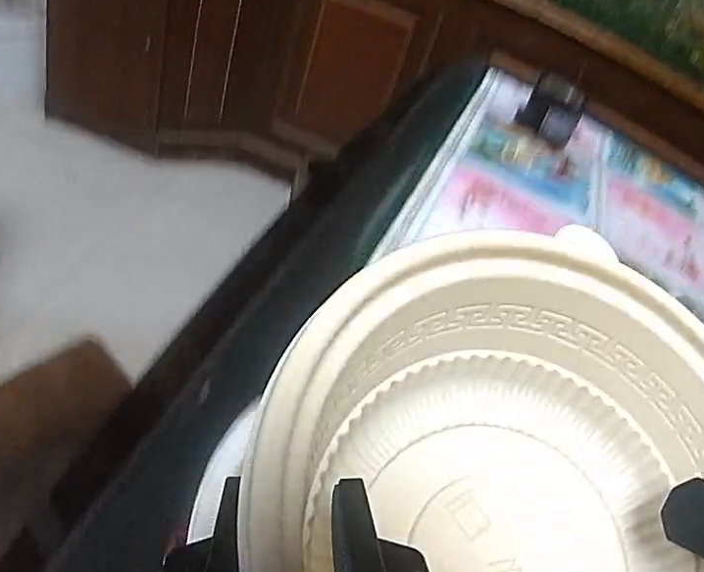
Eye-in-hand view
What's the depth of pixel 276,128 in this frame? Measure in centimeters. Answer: 151.8
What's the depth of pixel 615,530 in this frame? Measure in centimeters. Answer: 14.4
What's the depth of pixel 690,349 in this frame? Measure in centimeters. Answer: 13.7
